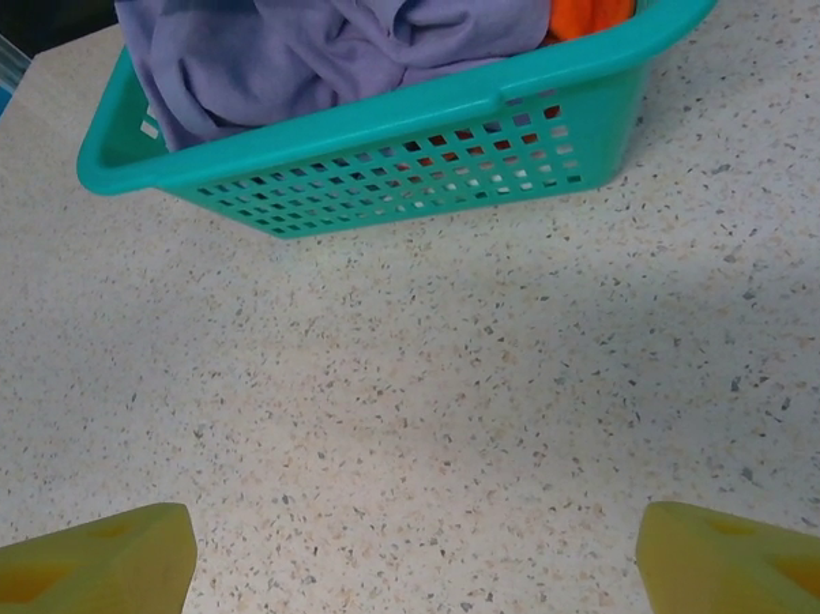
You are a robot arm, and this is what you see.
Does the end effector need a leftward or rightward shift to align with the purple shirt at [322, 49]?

To bring the tool in line with the purple shirt at [322, 49], nudge it left.

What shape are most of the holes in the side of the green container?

The holes are roughly square.

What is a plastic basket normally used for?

Holding or carrying things

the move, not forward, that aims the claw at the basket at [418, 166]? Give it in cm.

Centering the claw on the basket at [418, 166] means moving it 0.3 cm right and 3.6 cm up.

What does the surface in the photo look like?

Pale, with small dark and tan speckles

